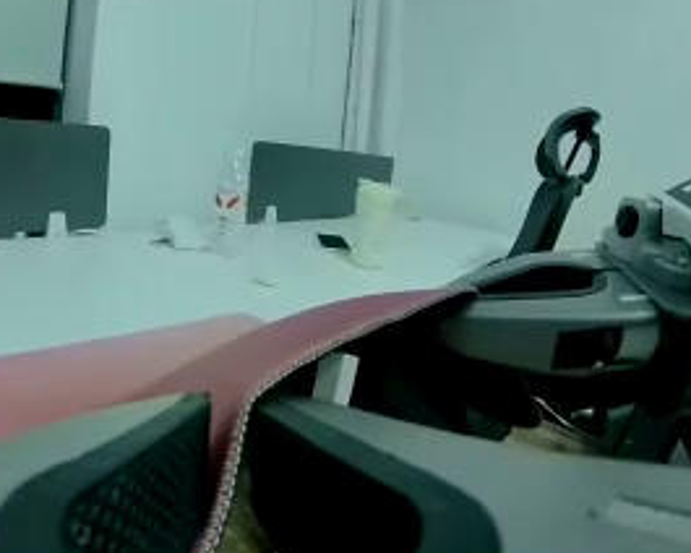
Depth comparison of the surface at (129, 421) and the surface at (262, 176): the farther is the surface at (262, 176).
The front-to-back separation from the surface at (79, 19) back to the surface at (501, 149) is 86.0 cm.
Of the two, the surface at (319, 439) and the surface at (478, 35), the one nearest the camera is the surface at (319, 439).
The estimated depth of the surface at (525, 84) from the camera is 143.6 cm.
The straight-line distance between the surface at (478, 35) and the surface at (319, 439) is 177.6 cm.
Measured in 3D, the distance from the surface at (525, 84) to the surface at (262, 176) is 111.0 cm.
